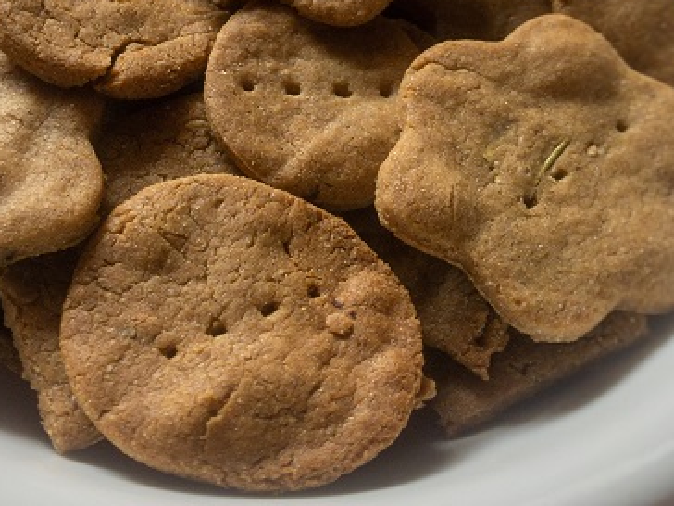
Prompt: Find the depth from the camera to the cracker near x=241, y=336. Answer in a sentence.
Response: It's about 11 inches away.

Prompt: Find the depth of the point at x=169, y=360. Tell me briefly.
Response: 11 inches.

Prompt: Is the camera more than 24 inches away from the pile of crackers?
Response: No

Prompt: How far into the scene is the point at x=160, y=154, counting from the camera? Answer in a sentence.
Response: It's about 12 inches away.

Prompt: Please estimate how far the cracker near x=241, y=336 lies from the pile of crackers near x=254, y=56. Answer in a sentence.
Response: That's roughly 2 inches.

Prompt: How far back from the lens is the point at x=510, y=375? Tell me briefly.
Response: Close to 12 inches.

